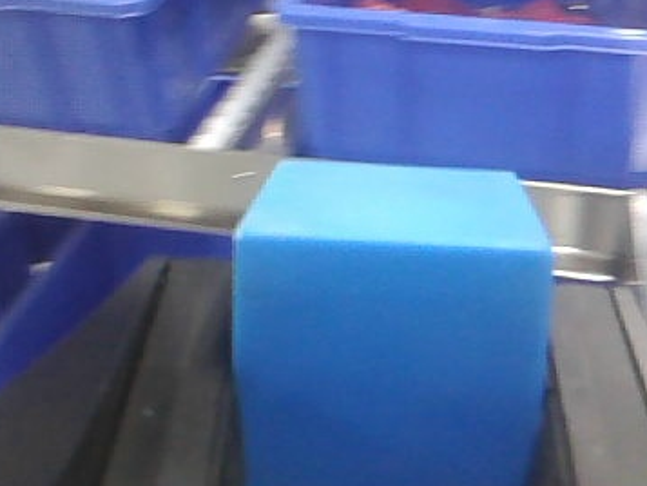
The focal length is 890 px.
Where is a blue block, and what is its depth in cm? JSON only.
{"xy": [392, 325], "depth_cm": 9.8}
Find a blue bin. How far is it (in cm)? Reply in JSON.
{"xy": [531, 98], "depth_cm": 72.7}
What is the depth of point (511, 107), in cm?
73.4
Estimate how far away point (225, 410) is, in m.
0.095
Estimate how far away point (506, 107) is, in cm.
73.5
